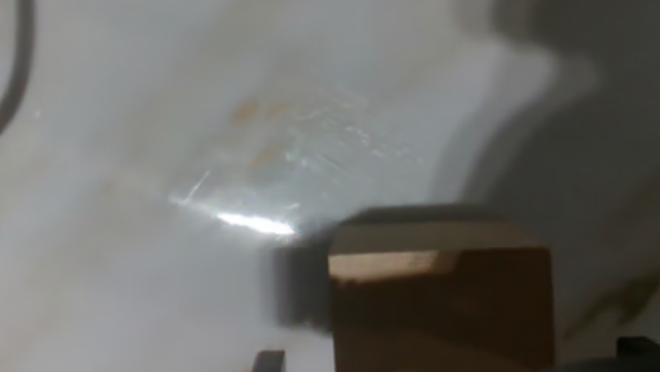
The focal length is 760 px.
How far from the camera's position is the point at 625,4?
0.251m

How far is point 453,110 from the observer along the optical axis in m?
0.257

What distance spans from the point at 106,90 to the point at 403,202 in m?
0.110

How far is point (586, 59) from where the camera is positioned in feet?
0.830

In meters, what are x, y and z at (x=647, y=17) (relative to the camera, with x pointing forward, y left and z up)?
(0.251, -0.103, 0.055)

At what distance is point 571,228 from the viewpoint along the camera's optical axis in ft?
0.843

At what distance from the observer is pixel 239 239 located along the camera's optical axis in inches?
10.38

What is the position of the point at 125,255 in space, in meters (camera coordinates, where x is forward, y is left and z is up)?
(0.266, 0.072, -0.024)

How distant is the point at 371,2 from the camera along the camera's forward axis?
256 millimetres

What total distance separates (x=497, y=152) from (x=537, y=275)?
68 mm

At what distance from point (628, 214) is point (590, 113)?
0.036 metres

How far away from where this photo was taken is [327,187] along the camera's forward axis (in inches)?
10.26

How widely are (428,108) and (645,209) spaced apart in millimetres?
79

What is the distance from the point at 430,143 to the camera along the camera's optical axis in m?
0.258

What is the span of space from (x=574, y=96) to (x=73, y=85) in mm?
171

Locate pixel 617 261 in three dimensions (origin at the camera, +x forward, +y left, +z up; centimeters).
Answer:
(25.7, -9.5, -2.5)

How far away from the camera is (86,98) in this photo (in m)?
0.263

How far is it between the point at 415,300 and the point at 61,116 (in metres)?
0.143
